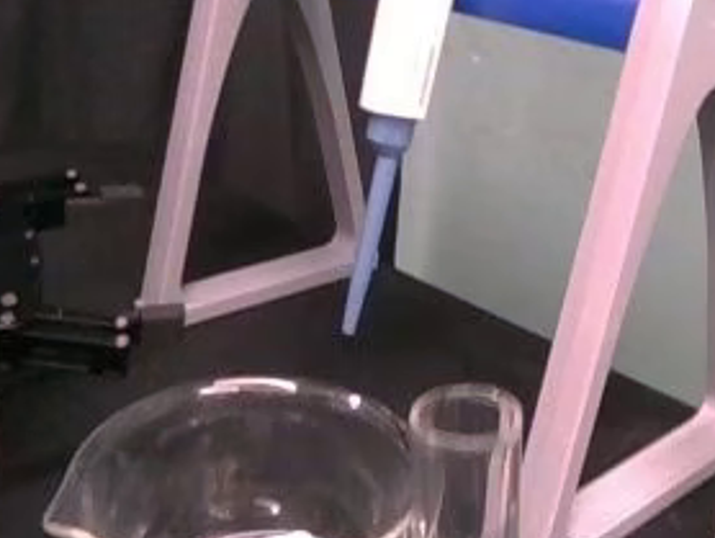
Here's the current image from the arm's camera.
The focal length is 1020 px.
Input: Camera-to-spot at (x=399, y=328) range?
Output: The camera is 60.4 cm from the spot at (x=399, y=328).
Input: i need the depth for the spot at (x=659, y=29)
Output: Its depth is about 34.0 cm.
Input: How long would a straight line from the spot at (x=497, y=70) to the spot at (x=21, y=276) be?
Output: 63.5 cm or so.
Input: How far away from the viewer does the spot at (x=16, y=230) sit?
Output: About 42.1 cm from the camera.
